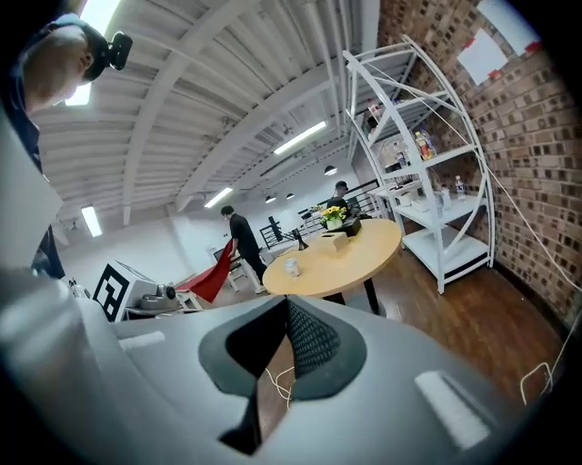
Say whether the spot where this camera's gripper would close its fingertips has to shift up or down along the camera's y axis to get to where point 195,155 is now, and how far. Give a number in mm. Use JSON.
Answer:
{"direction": "up", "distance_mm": 1525}

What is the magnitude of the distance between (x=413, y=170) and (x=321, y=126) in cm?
210.7

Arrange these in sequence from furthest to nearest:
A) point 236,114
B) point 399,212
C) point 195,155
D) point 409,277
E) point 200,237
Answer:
point 200,237 → point 195,155 → point 236,114 → point 399,212 → point 409,277

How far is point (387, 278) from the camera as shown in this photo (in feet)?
3.981

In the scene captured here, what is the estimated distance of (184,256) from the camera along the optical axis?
3355 millimetres

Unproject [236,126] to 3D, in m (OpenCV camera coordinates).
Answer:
(-0.896, -1.740, 1.910)

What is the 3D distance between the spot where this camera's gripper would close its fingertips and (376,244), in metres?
0.673

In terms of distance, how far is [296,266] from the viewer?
2.234 feet

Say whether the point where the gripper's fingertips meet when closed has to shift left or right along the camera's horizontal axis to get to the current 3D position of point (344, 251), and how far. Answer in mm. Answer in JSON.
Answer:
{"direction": "right", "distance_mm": 306}

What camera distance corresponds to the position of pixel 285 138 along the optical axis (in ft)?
9.810

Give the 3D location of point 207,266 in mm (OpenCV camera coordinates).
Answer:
(-2608, 1158, 3909)

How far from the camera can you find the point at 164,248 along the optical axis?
9.541 feet

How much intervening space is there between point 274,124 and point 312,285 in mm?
2954

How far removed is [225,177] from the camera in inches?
141.37

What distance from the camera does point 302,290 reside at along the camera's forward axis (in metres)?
0.549

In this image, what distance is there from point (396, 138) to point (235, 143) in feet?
8.376

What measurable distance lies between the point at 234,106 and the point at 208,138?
775 millimetres

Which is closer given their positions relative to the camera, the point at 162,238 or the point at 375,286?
the point at 375,286

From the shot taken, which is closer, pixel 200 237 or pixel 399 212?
pixel 399 212

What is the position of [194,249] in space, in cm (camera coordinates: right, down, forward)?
(-289.9, 58.3, 365.0)

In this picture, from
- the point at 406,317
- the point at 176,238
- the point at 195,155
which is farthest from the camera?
the point at 176,238

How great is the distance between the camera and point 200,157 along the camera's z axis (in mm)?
2352

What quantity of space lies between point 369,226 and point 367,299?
2.353ft

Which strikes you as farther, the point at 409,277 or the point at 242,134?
the point at 242,134

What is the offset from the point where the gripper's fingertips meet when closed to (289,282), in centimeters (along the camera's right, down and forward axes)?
(0.4, 21.3, 55.9)

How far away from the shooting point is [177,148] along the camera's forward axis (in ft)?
5.799

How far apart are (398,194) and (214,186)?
4.415 metres
